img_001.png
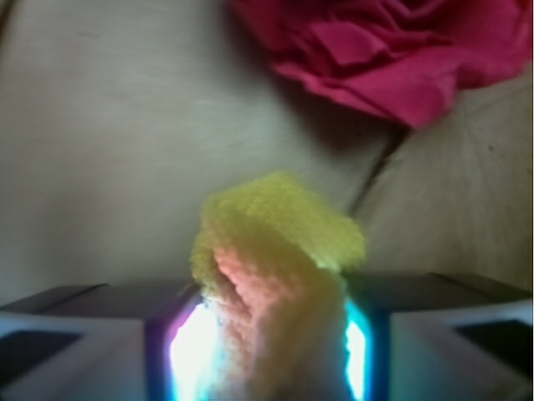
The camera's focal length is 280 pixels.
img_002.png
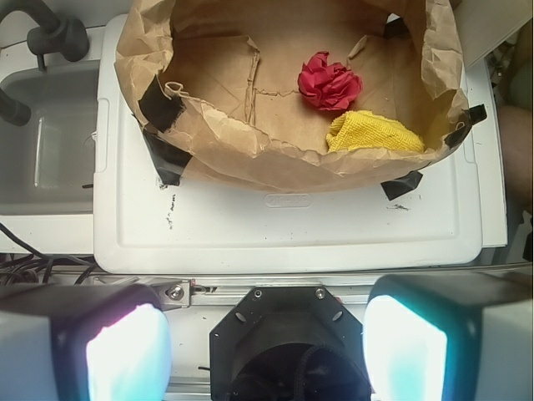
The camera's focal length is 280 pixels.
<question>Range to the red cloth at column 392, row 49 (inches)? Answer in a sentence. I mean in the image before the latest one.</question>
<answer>The camera sees the red cloth at column 392, row 49 at a depth of 1.4 inches.</answer>
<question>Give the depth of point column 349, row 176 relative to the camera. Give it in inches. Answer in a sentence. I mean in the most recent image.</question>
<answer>Measured from the camera, point column 349, row 176 is 6.5 inches away.</answer>
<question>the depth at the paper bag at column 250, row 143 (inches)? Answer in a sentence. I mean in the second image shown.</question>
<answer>From the lens, the paper bag at column 250, row 143 is about 6.3 inches away.</answer>
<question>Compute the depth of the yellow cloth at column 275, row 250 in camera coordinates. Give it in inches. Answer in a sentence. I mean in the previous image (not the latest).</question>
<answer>The yellow cloth at column 275, row 250 appears at a camera distance of 2.6 inches.</answer>
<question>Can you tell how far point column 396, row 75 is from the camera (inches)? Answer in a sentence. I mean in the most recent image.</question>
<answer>Along the camera's viewing axis, point column 396, row 75 is 11.1 inches out.</answer>
